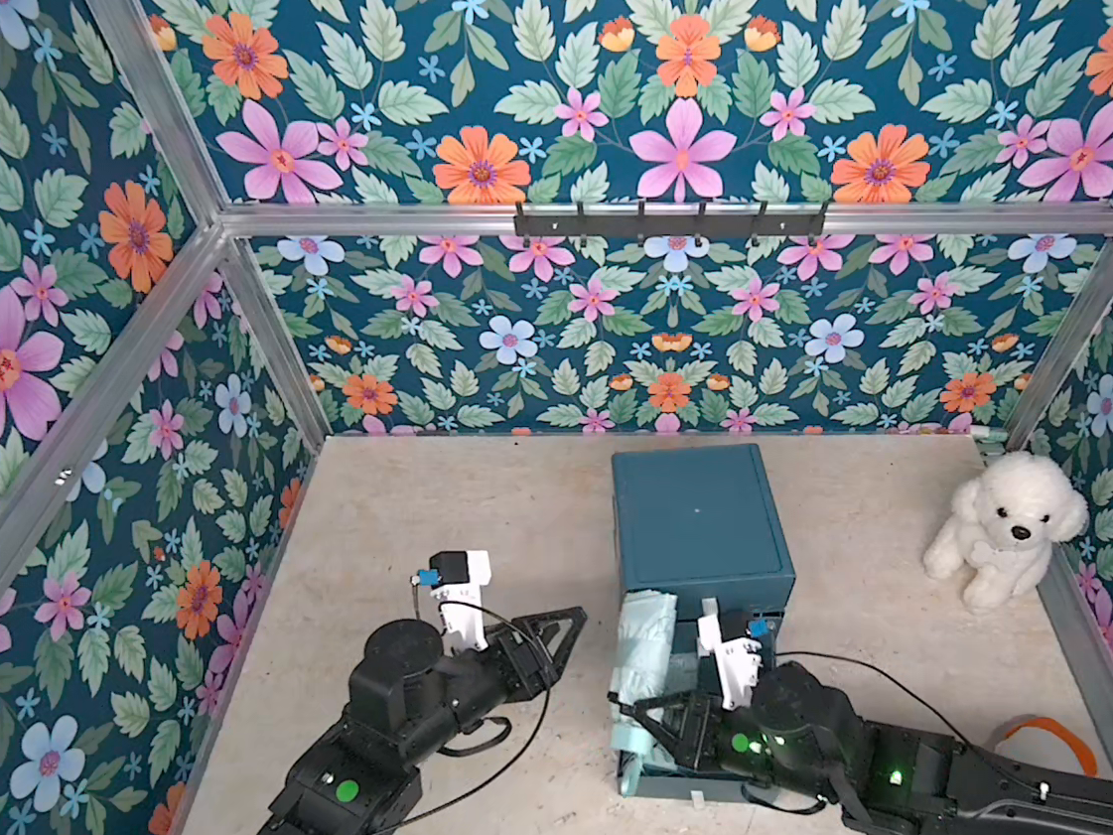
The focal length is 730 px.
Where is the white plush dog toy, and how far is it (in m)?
(1007, 523), 0.906 m
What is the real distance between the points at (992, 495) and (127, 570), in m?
1.037
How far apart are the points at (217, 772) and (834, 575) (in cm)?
84.8
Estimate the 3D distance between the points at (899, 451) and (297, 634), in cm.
97.6
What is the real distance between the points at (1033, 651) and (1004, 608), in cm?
6.6
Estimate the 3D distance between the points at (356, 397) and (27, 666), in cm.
62.2
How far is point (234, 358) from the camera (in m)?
1.033
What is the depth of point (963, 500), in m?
0.965
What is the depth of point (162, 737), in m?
0.871
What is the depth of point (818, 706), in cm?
53.9
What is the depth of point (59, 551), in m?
0.726
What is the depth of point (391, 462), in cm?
119.9
